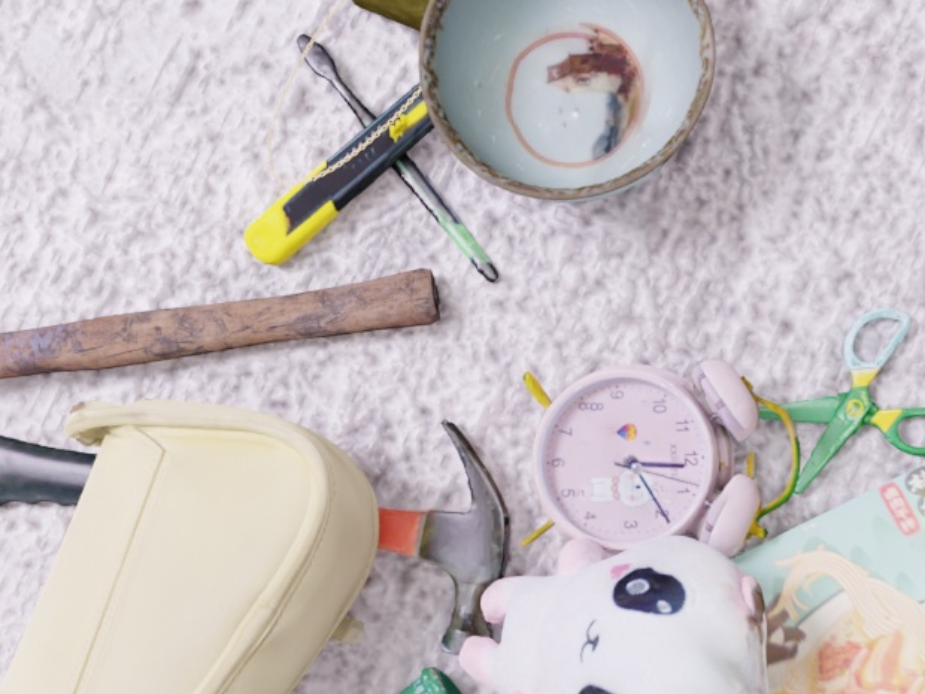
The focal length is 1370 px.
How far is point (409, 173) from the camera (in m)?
0.81
